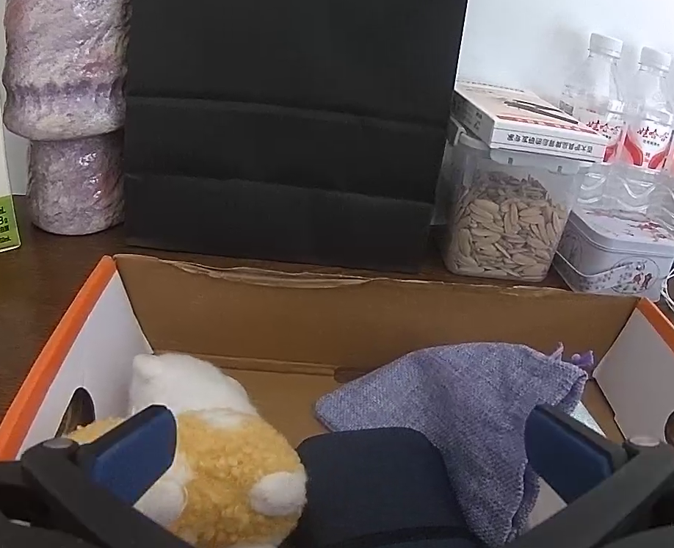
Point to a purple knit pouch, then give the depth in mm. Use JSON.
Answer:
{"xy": [465, 402], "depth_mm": 243}

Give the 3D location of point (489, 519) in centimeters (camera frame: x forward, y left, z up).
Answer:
(20.7, -6.3, -10.3)

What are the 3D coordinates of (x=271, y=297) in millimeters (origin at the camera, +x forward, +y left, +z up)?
(300, 36, -13)

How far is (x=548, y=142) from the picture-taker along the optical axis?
36.4 cm

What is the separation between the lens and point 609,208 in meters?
0.492

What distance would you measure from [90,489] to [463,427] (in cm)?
19.1

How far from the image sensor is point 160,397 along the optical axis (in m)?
0.222

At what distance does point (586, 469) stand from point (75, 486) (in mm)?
98

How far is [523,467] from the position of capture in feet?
0.634

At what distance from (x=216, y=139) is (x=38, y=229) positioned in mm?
199

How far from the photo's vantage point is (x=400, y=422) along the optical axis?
0.270 metres

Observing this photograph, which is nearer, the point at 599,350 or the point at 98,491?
the point at 98,491

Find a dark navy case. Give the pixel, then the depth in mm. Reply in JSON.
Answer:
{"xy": [377, 482], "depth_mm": 219}

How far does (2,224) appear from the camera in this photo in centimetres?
40.1

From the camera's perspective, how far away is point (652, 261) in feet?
1.440

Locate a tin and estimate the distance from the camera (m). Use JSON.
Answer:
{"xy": [620, 255], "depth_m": 0.433}

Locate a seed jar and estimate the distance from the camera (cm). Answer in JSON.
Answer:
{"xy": [509, 218], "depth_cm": 43.2}

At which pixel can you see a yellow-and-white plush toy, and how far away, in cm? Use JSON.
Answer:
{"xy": [223, 464], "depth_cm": 18.4}

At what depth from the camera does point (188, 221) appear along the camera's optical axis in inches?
17.29

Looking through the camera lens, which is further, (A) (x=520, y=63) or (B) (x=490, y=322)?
(A) (x=520, y=63)

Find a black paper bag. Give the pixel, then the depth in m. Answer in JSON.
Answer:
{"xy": [304, 64], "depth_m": 0.387}

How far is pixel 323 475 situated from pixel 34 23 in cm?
37.9
